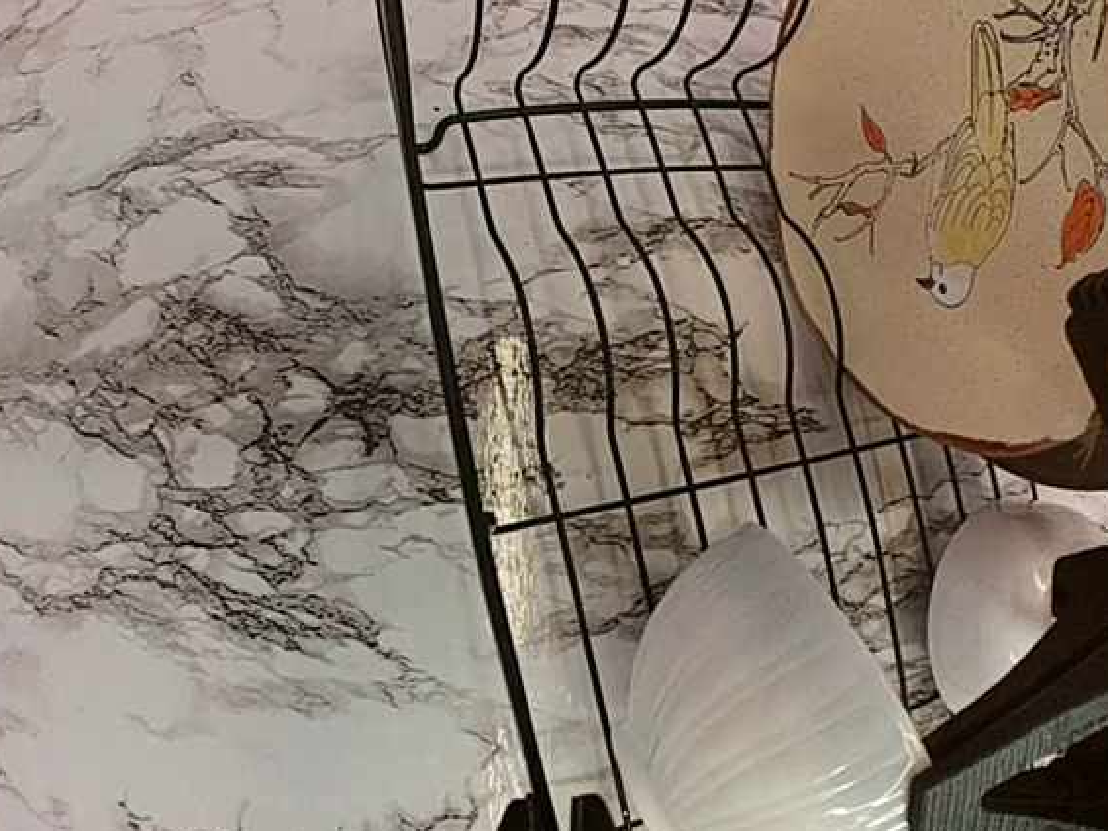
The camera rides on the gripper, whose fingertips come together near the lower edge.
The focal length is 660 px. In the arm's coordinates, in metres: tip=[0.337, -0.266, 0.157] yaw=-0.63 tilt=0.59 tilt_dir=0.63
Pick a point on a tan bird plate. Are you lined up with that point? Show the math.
Tan bird plate: at (967, 147)
Spot straight below the gripper: (478, 680)
Gap right in the image ~ 0.148 m
Gap up in the image ~ 0.171 m
Image right, in the arm's axes = (cos(yaw), sin(yaw)) = (cos(-0.63), sin(-0.63)) = (0.808, -0.589)
Image up, in the arm's axes = (-sin(yaw), cos(yaw)) = (0.589, 0.808)
Move = gap right * image right + gap up * image up = 0.148 * (0.808, -0.589) + 0.171 * (0.589, 0.808) = (0.220, 0.051) m
Goal = tip + move = (0.337, -0.266) + (0.220, 0.051) = (0.557, -0.215) m
Length of the move = sqrt(0.220**2 + 0.051**2) = 0.226 m
Lined up (within 0.02 m)? 0.226 >= 0.02, so no
